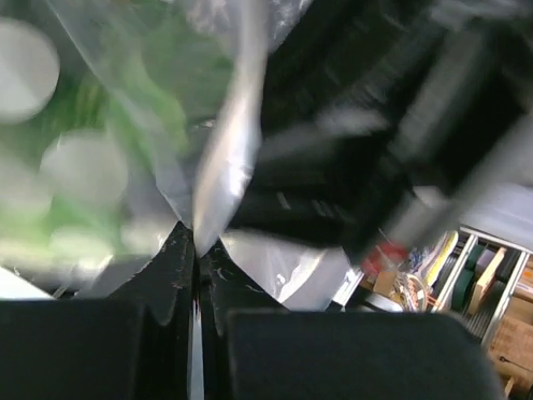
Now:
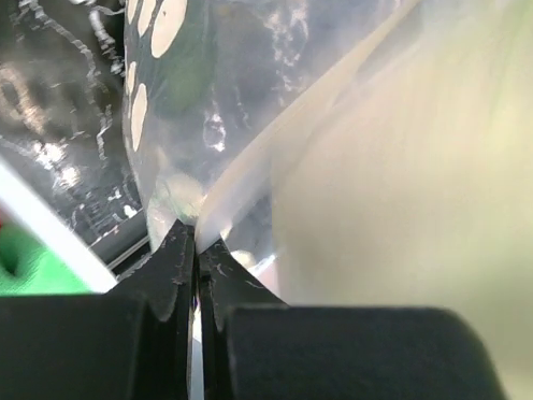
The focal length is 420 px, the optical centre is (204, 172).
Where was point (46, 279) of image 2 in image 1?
out of view
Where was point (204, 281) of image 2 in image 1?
on the gripper
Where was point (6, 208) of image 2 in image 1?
out of view
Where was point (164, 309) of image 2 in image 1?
on the gripper
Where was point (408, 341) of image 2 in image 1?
on the gripper
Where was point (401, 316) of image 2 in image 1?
on the gripper
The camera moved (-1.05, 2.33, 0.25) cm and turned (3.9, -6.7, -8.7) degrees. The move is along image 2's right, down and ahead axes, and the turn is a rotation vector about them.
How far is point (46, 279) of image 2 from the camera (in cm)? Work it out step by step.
In image 1: out of view, so can't triangulate
Depth by eye ~ 21.8 cm
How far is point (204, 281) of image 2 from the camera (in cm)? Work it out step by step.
In image 1: it moves with the camera, so can't triangulate
Depth by eye ~ 9.2 cm
